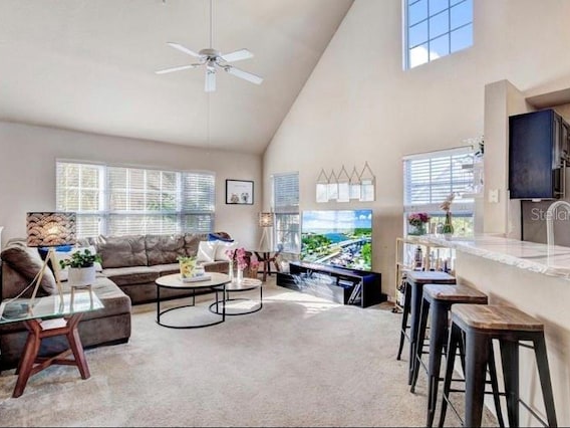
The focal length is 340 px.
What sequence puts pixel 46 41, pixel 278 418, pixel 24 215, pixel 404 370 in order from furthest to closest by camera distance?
pixel 24 215, pixel 46 41, pixel 404 370, pixel 278 418

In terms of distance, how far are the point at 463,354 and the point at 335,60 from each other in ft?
15.6

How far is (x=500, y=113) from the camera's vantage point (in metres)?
2.89

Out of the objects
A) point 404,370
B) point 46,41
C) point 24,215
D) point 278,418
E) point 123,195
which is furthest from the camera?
point 123,195

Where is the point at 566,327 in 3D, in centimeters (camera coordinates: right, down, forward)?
(117, 47, 141)

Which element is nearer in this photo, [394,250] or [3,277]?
[3,277]

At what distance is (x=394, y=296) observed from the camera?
470 centimetres

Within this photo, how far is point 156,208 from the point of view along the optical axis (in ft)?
19.8

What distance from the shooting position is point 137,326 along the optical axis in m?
3.71

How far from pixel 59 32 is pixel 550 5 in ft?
16.6

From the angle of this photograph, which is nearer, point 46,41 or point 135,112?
point 46,41

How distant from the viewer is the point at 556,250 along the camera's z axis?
5.97 ft

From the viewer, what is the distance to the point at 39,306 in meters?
2.63

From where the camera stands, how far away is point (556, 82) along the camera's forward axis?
3.12 m

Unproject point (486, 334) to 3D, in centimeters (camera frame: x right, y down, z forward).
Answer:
(88, 53, 149)

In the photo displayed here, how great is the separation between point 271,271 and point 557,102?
494cm

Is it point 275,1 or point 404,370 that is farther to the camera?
point 275,1

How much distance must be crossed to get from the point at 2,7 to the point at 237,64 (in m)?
2.72

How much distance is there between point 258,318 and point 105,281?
71.9 inches

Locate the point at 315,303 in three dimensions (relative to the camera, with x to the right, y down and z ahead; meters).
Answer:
(0.42, 1.22, 4.61)

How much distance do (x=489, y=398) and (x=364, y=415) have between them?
32.5 inches

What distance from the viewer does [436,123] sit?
14.0 feet

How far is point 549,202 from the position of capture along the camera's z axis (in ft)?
10.00
